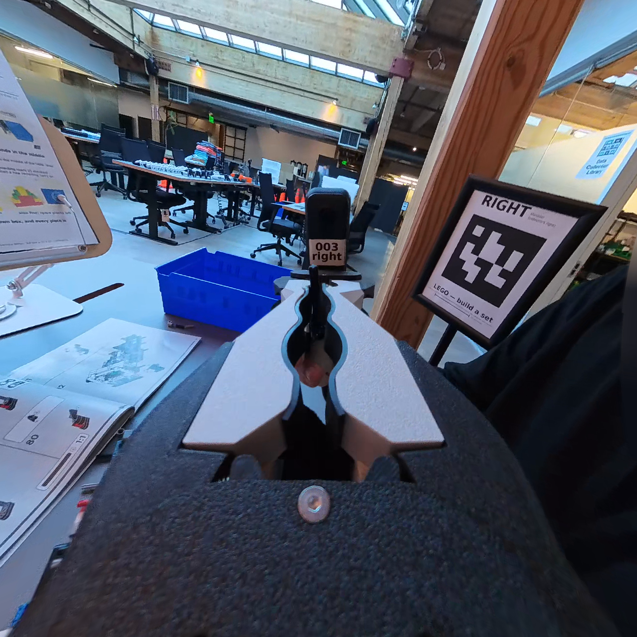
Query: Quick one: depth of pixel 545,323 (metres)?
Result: That's 0.394 m.
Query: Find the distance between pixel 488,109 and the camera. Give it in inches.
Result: Somewhere near 26.0 in.
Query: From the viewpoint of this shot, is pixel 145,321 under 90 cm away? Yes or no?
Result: Yes
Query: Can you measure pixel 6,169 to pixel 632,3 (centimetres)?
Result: ~358.1 cm
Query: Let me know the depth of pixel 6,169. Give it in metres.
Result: The camera is 0.392 m from pixel 6,169.
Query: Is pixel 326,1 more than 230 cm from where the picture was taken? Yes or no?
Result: Yes
